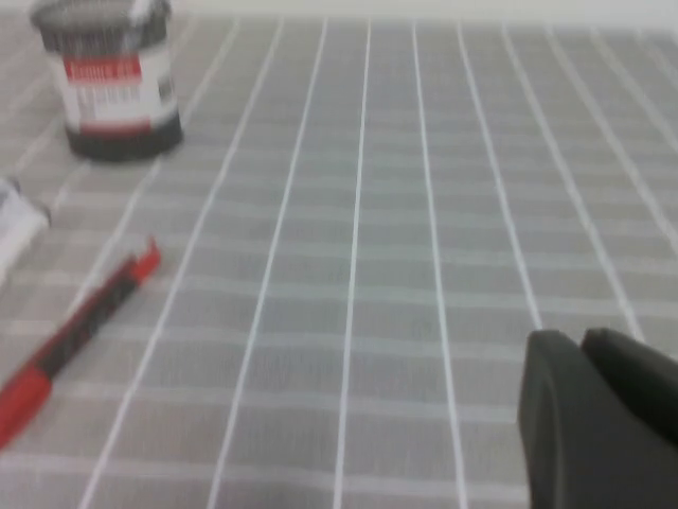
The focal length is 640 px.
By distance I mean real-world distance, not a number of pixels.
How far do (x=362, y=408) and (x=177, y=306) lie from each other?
0.380 feet

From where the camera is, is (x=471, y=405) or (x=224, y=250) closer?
(x=471, y=405)

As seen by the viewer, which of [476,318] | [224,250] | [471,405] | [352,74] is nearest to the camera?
[471,405]

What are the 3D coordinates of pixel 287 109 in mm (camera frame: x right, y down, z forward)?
(-35, -125, 526)

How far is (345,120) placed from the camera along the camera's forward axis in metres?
0.511

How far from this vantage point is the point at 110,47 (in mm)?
405

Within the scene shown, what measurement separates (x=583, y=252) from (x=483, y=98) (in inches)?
8.53

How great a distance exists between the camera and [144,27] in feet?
1.343

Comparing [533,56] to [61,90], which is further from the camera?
[533,56]

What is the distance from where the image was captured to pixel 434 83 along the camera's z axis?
0.566 m

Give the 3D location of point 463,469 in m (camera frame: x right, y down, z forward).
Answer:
(0.053, 0.083, 0.256)

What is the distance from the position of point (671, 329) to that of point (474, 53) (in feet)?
1.260

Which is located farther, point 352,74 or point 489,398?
point 352,74

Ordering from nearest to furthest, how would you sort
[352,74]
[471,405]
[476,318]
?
[471,405] → [476,318] → [352,74]

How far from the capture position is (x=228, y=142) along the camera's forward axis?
0.480 m

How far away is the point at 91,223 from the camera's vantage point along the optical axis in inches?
15.58

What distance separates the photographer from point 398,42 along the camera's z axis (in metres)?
0.650

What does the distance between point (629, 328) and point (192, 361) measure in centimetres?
21.5

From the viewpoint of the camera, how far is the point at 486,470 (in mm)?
255

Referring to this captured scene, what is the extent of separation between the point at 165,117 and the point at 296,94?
0.137 metres

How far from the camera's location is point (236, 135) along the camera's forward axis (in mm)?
490

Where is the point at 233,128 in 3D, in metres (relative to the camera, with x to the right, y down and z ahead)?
(-0.076, -0.104, 0.500)

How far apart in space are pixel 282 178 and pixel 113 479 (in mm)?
239
